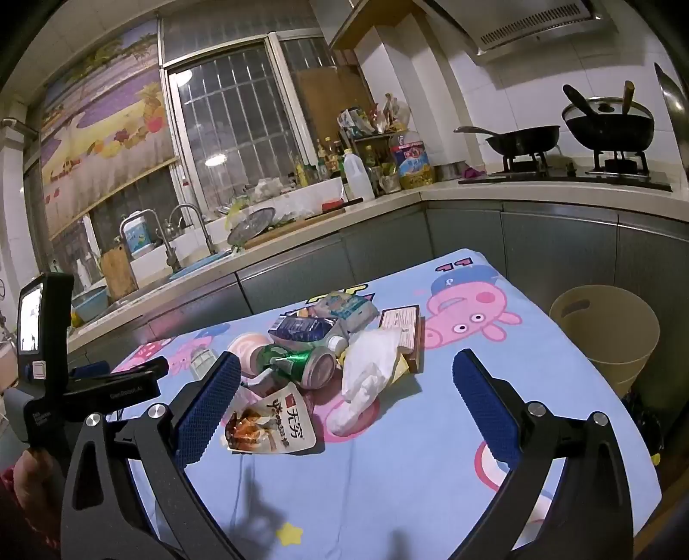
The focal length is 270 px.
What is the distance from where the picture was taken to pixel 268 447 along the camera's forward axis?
0.829ft

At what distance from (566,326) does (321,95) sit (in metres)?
1.679

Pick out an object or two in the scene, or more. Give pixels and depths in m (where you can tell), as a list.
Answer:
- snack wrapper (269, 424): 0.267 m
- brown box (408, 329)
- tissue (366, 370): 0.278 m
- beige waste bin (603, 331)
- green can (301, 362): 0.292 m

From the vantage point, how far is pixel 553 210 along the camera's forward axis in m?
0.504

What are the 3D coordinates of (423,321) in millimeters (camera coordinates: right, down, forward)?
(116, 61, 393)

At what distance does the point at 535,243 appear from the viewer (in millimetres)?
596

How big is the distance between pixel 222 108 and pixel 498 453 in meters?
1.882

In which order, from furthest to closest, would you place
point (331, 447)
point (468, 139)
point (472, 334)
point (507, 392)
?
point (468, 139)
point (472, 334)
point (331, 447)
point (507, 392)

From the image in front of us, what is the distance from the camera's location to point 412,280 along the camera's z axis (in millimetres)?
526

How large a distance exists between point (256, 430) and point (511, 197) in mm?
779

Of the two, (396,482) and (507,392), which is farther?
(396,482)

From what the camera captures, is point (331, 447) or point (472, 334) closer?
point (331, 447)

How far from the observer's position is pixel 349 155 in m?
1.127

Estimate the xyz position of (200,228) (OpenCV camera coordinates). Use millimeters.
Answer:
(-750, -273, 1189)

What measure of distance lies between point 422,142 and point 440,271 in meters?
0.914

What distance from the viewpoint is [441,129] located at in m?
1.220

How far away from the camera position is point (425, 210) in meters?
1.024

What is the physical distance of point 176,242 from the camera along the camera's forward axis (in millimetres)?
1157
